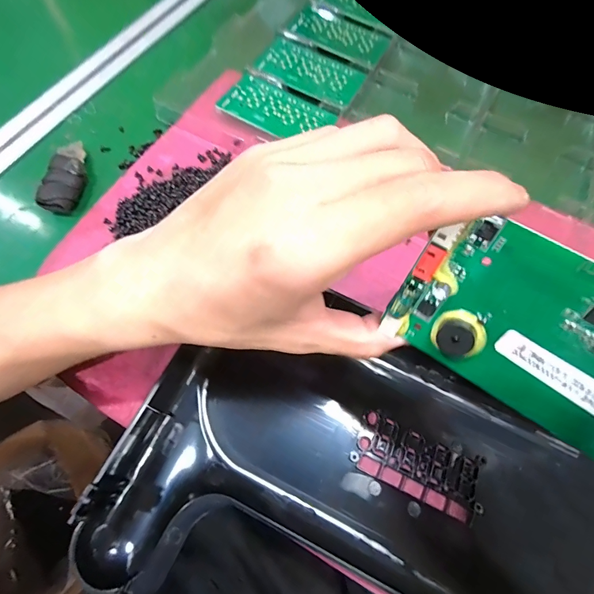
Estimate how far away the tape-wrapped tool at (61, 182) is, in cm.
31.9
